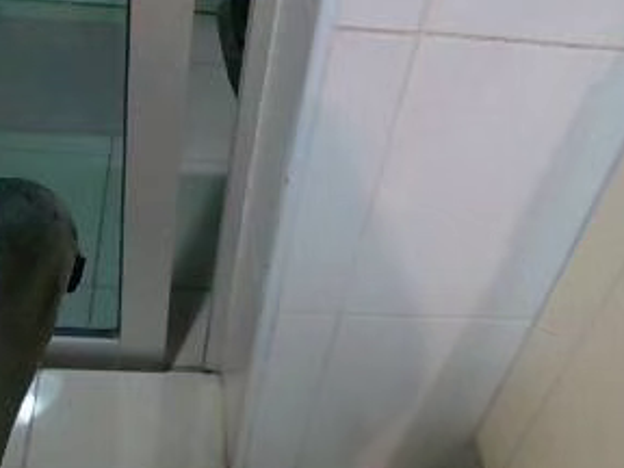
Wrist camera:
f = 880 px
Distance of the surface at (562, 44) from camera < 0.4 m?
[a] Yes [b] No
[b] No
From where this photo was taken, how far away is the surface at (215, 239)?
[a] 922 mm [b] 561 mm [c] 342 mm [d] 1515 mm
[a] 922 mm
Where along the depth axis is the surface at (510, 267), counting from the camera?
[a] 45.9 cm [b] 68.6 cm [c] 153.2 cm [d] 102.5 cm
[b] 68.6 cm
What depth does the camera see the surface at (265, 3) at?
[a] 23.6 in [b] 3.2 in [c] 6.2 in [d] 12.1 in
[a] 23.6 in
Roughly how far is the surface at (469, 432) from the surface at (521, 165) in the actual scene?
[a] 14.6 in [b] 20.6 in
[a] 14.6 in
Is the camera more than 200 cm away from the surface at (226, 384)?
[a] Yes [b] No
[b] No
